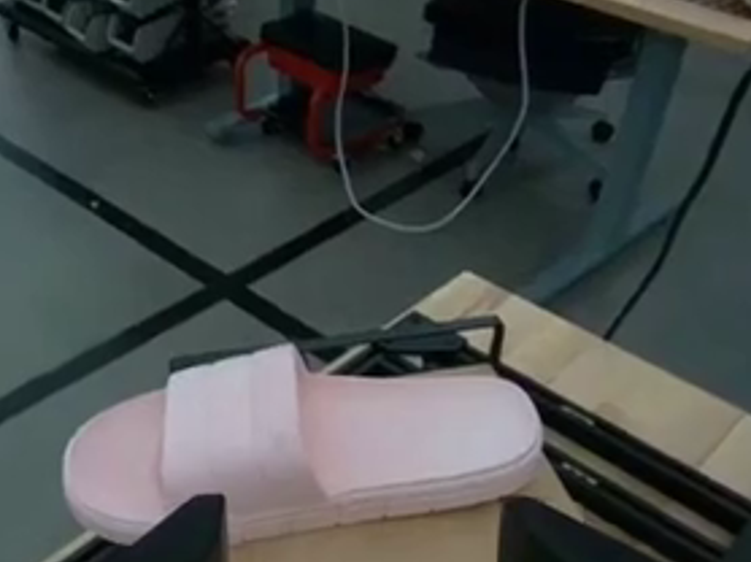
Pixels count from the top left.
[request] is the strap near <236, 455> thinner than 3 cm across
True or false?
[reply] false
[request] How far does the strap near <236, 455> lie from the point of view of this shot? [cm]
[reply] Roughly 41.3 cm from the viewpoint.
